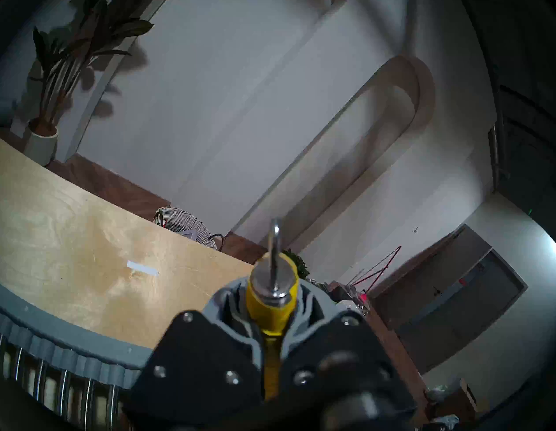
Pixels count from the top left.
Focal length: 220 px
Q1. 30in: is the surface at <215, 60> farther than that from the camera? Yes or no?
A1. Yes.

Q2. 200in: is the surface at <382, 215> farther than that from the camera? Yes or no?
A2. No.

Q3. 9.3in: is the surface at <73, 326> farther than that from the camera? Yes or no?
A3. No.

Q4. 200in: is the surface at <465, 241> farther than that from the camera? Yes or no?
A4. No.

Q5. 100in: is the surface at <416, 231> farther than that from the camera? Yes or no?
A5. Yes.

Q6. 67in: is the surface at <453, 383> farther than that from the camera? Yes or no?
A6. Yes.

